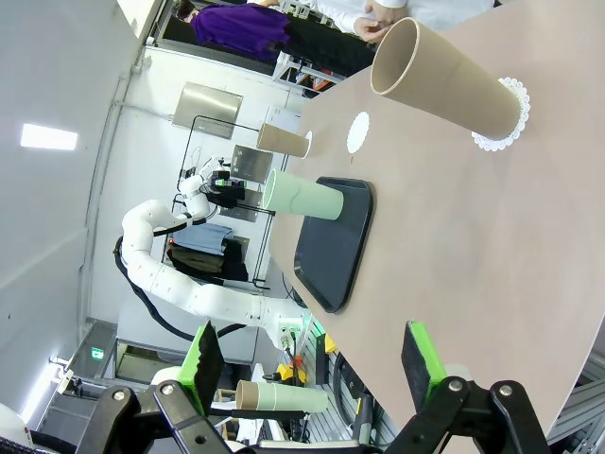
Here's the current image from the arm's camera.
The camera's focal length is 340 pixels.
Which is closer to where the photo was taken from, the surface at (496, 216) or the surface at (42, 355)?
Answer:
The surface at (496, 216)
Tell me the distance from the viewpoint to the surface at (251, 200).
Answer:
4.5 m
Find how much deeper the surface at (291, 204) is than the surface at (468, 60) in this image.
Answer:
0.4 m
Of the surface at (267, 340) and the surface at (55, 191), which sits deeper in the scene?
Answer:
The surface at (267, 340)
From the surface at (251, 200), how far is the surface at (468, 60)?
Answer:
4.3 m
